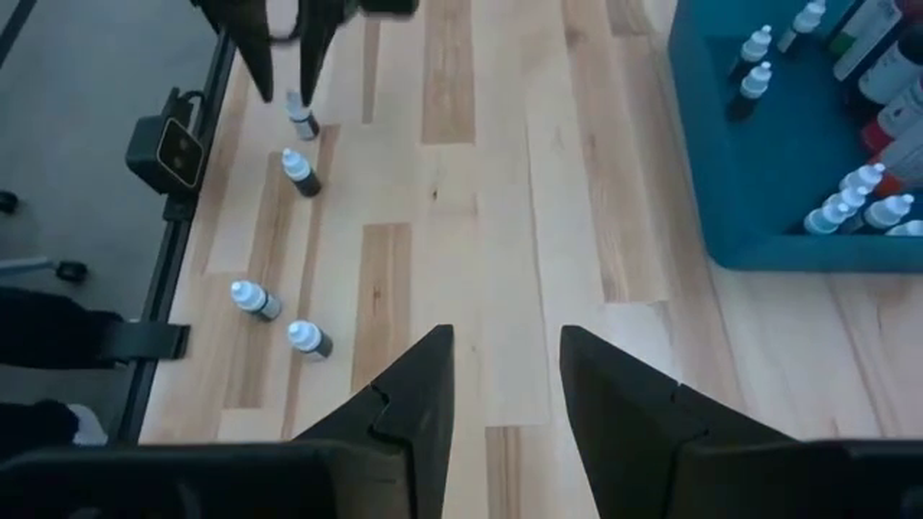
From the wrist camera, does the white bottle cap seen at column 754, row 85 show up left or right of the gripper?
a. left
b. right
b. right

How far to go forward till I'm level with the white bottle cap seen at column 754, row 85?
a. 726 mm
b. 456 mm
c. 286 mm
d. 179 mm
c. 286 mm

